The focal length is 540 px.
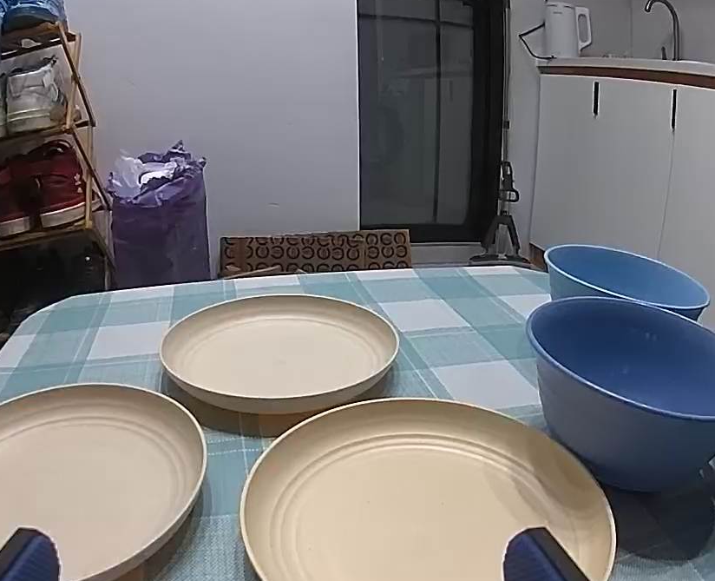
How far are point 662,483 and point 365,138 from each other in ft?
6.256

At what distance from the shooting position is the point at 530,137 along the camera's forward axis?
2.146 metres

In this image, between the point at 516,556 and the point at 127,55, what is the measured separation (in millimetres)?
1317

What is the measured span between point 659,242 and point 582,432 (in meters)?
1.516

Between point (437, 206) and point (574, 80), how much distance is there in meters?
0.791

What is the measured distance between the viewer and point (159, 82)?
1154 mm

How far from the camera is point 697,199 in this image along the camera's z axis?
133.4 centimetres

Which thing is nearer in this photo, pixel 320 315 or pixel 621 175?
pixel 320 315

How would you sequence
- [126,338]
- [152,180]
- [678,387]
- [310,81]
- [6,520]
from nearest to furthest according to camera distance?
1. [6,520]
2. [678,387]
3. [126,338]
4. [152,180]
5. [310,81]

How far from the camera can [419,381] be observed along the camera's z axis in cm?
43.3

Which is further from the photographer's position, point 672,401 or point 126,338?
point 126,338

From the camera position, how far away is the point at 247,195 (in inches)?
51.86

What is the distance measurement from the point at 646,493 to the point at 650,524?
31 mm

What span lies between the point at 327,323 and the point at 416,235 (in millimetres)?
1751

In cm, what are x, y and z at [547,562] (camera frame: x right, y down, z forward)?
(3.9, 5.0, 8.8)

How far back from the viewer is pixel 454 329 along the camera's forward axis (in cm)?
53.5

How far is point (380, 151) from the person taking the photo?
207.1cm

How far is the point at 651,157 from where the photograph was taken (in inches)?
59.30

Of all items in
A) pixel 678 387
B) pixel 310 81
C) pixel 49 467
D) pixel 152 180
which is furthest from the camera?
pixel 310 81

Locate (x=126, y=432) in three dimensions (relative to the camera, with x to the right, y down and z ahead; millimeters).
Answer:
(-160, 96, 335)

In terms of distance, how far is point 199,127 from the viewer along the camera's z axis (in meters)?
1.223

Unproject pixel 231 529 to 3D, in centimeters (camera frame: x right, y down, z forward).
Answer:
(-6.8, 13.1, 26.6)

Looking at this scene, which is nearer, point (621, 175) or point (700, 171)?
point (700, 171)
